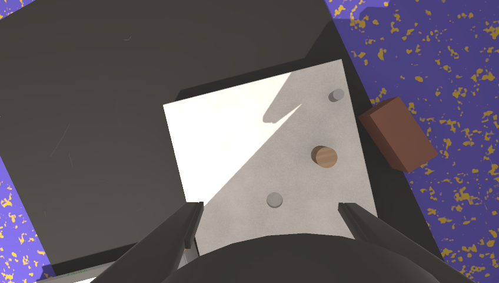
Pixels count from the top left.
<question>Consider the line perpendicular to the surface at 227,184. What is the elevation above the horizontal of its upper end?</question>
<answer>90 deg</answer>
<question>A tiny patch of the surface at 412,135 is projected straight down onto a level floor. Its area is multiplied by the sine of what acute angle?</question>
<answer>90 deg</answer>
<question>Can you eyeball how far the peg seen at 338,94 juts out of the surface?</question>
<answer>0.5 inches</answer>
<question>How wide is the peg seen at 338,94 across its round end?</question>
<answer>0.3 inches</answer>
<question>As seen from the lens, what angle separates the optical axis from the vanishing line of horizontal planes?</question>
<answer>85 deg</answer>
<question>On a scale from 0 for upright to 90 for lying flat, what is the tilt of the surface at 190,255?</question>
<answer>0 deg</answer>
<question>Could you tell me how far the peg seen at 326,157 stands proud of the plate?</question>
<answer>0.8 inches</answer>
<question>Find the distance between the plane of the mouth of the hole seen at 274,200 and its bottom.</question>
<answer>0.2 inches</answer>
